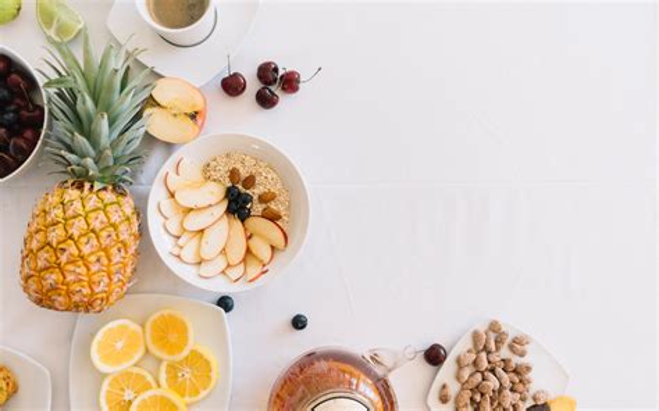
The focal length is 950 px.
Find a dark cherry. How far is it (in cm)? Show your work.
Pixel: (234, 82)
Endpoints: (227, 56), (237, 96)
Size in pixels = sqrt((237 - 227)**2 + (96 - 56)**2) = 41 px
Real size ~ 4.3 cm
Depth = focal length * real size / size in pixels = 950 * 4.3 / 41 = 99.6 cm
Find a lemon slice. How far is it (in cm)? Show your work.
Pixel: (191, 375)
Endpoints: (161, 386), (216, 364)
Size in pixels = sqrt((216 - 161)**2 + (386 - 364)**2) = 59 px
Real size ~ 5.9 cm
Depth = focal length * real size / size in pixels = 950 * 5.9 / 59 = 95.0 cm
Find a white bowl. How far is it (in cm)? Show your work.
Pixel: (202, 157)
Endpoints: (160, 257), (294, 165)
Size in pixels = sqrt((294 - 160)**2 + (257 - 165)**2) = 163 px
Real size ~ 16.4 cm
Depth = focal length * real size / size in pixels = 950 * 16.4 / 163 = 95.6 cm
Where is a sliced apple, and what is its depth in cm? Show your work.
Pixel: (175, 111)
Endpoints: (174, 142), (175, 78)
Size in pixels = sqrt((175 - 174)**2 + (142 - 78)**2) = 64 px
Real size ~ 6.5 cm
Depth = focal length * real size / size in pixels = 950 * 6.5 / 64 = 96.5 cm
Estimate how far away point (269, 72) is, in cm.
99.5
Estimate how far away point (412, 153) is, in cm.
101.7
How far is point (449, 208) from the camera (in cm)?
101.4
